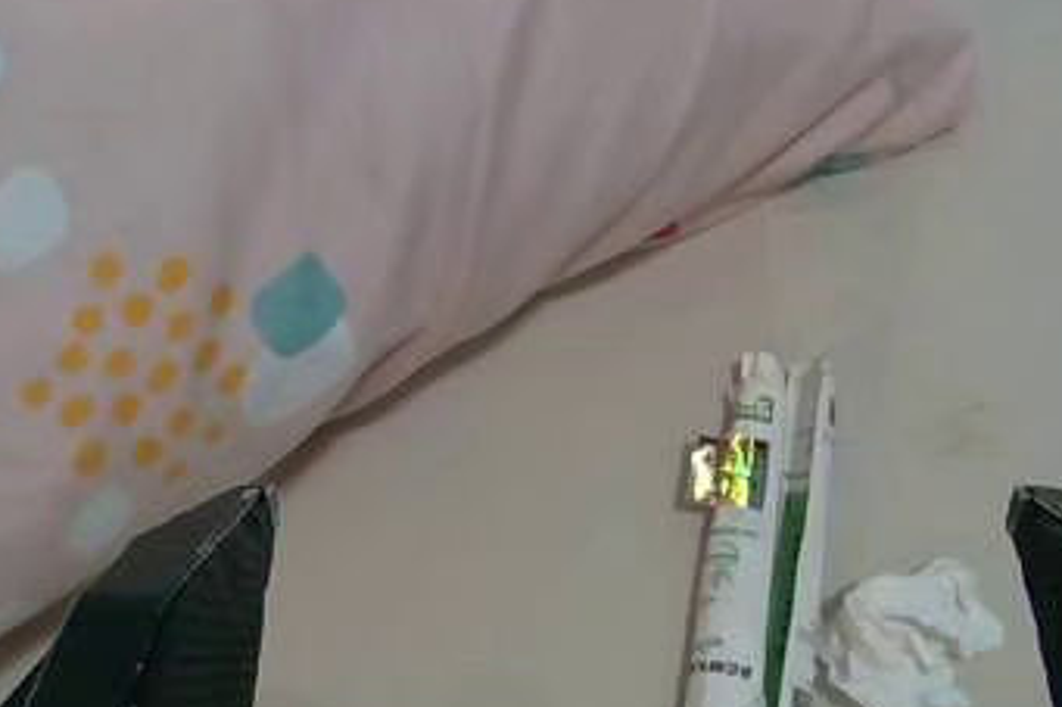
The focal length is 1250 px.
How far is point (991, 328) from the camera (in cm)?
38.3
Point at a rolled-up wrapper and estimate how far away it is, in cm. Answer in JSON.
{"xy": [745, 587], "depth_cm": 34.2}
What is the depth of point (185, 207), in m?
0.280
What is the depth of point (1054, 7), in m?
0.446
